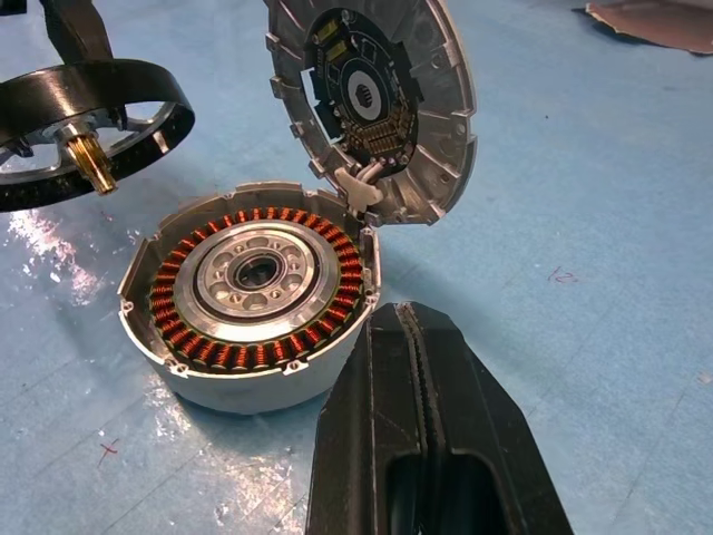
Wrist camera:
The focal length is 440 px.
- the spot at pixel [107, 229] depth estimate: 23 cm
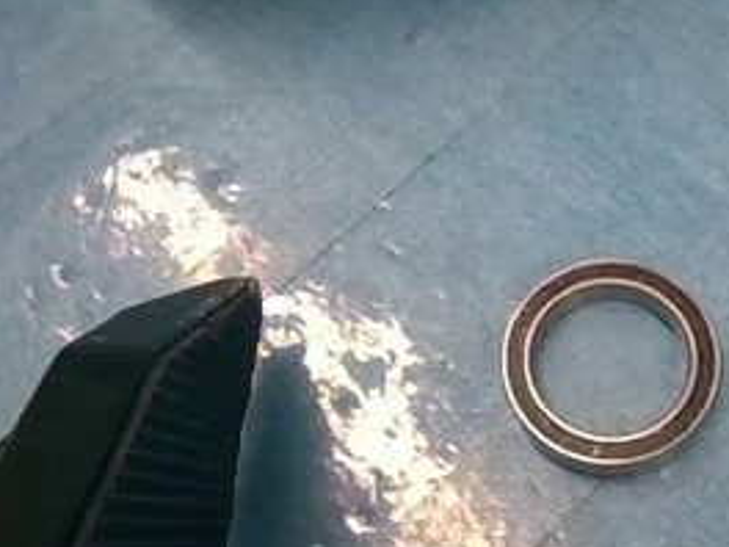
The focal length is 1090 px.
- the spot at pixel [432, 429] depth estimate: 11 cm
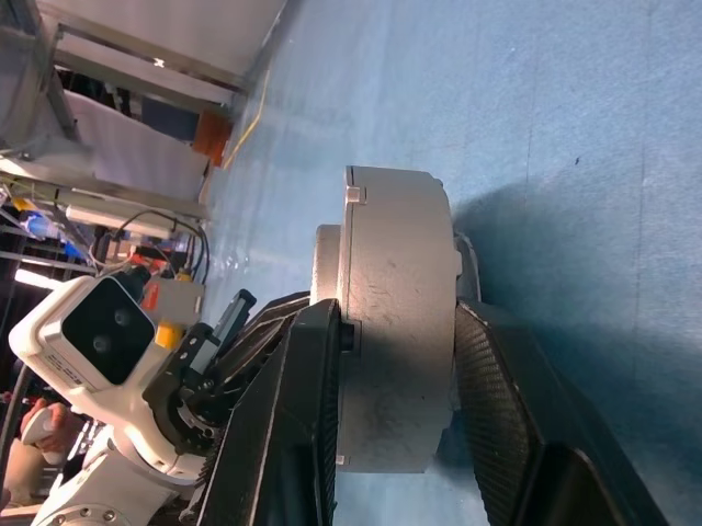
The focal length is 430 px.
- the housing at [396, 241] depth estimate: 10 cm
